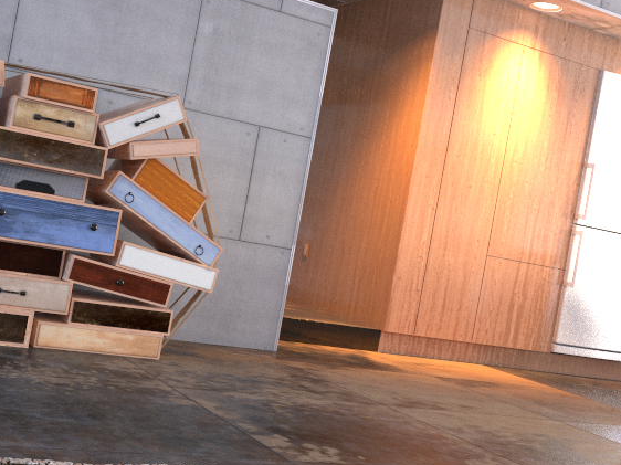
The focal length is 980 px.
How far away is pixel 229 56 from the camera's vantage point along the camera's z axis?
572 centimetres

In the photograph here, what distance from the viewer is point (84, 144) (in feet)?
15.0

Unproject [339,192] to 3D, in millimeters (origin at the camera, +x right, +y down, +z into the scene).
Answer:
(233, -318, 7826)

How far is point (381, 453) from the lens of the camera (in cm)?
358

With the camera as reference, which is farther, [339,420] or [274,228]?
[274,228]

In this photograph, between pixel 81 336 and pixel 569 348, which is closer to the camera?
pixel 81 336

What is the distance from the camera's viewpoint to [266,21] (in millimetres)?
5813

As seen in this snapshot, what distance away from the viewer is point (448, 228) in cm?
719

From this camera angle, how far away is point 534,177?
297 inches

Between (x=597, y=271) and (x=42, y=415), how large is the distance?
222 inches

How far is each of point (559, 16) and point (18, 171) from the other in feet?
15.0

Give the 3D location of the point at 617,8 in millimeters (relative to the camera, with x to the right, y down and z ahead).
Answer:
(2234, -1636, 7151)

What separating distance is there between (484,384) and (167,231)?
2.48 m

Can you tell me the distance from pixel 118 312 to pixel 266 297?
139cm

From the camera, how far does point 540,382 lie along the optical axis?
22.9 feet

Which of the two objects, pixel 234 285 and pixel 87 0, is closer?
pixel 87 0

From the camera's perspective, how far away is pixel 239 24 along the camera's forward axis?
5732 mm

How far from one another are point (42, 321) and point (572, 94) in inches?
188

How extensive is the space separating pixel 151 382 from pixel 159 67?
2079 millimetres

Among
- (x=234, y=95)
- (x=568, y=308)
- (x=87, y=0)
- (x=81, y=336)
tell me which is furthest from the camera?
(x=568, y=308)

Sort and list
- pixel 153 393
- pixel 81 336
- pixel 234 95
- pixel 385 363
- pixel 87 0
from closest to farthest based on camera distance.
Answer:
pixel 153 393 < pixel 81 336 < pixel 87 0 < pixel 234 95 < pixel 385 363

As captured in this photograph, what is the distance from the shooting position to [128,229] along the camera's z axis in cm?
522

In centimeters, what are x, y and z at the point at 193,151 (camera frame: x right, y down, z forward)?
(-58, -40, 482)
